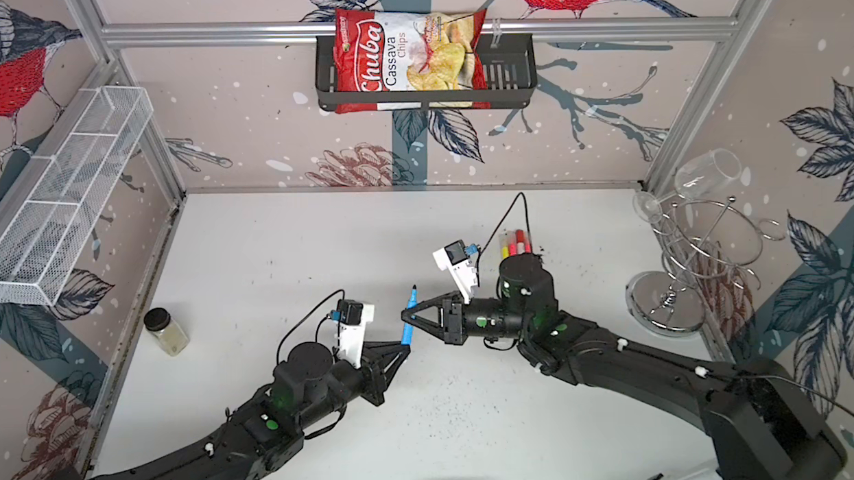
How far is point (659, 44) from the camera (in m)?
1.000
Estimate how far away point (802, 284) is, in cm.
80.7
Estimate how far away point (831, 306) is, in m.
0.752
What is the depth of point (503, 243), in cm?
112.2
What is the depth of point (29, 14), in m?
0.791
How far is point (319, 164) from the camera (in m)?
1.229
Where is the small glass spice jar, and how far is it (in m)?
(161, 325), 0.886 m
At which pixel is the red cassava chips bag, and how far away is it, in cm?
(383, 60), 89.9 cm
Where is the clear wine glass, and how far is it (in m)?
(721, 165), 0.824 m
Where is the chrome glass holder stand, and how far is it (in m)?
(711, 240), 1.034 m
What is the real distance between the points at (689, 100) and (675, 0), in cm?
24.1
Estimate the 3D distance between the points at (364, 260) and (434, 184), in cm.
29.8
